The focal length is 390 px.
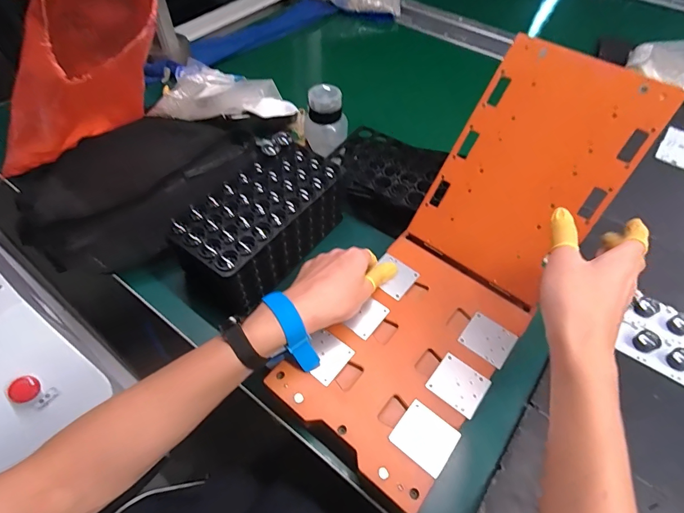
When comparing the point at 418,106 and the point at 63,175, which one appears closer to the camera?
the point at 63,175

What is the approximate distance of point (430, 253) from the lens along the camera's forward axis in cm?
45.8

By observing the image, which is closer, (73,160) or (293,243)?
(293,243)

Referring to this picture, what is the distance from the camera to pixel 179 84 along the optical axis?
2.201 ft

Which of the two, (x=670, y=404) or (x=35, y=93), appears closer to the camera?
(x=670, y=404)

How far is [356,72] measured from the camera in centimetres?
92.0

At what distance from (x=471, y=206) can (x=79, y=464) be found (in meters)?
0.423

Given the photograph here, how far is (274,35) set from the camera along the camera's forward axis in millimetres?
845

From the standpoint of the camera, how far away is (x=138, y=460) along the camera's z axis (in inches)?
12.19

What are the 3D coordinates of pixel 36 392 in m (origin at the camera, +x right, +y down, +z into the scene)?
(-0.356, 0.158, 0.454)

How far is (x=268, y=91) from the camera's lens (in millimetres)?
630

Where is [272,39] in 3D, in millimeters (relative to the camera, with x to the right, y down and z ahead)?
(-151, -473, 846)

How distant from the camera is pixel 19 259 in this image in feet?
2.610

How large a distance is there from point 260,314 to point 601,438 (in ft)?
0.869

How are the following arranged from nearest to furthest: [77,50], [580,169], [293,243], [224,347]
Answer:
[224,347] → [580,169] → [293,243] → [77,50]

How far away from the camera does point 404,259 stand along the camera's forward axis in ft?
1.492

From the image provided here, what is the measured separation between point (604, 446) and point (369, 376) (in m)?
0.193

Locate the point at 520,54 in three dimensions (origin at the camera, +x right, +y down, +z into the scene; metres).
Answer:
(0.182, -0.205, 0.396)

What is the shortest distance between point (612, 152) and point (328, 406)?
13.99 inches

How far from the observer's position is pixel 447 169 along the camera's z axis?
43.7 cm

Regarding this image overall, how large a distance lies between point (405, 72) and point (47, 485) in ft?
3.086

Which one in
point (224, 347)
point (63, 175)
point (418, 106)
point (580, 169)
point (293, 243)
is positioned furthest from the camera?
point (418, 106)

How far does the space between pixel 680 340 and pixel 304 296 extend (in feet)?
1.355
